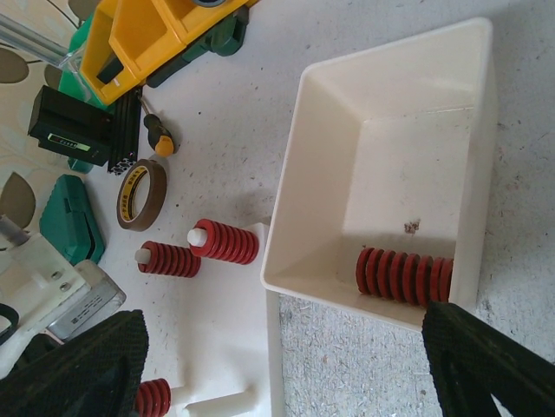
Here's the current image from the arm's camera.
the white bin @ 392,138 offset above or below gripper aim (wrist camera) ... Up: 7 mm
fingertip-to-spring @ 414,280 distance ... 119 mm
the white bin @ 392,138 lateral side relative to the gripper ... Right
